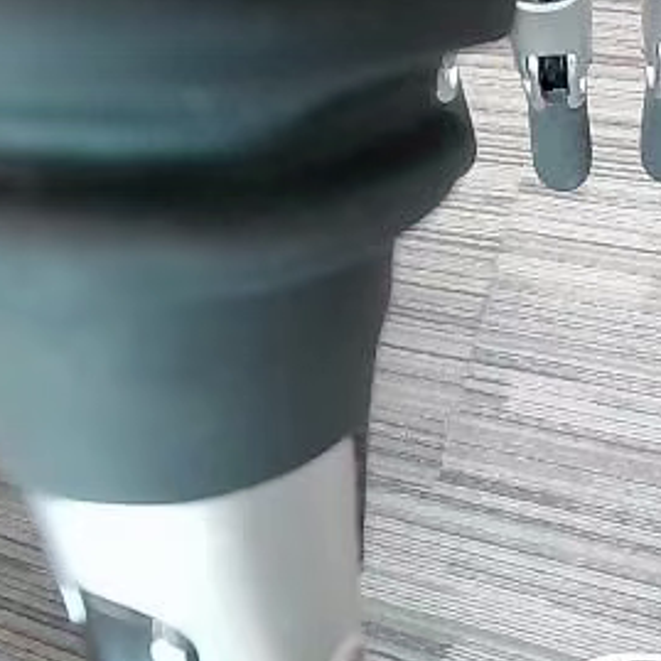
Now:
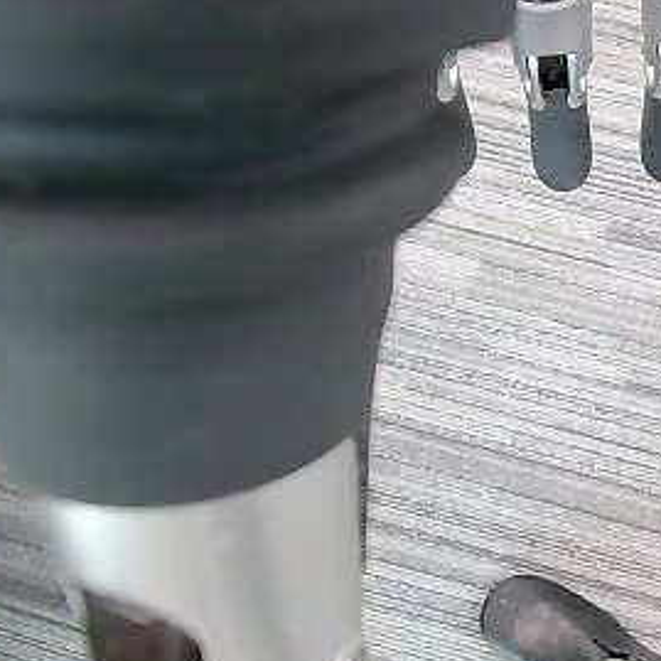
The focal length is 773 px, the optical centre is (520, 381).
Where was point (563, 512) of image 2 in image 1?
out of view
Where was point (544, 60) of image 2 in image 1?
on the gripper
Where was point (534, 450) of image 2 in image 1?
out of view
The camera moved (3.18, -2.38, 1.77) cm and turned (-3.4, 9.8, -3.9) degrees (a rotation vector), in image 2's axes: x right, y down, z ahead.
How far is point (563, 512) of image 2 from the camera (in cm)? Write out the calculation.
In image 1: out of view, so can't triangulate
Estimated depth ~ 56.8 cm
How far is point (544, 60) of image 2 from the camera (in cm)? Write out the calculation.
In image 1: it moves with the camera, so can't triangulate
Estimated depth ~ 16.8 cm
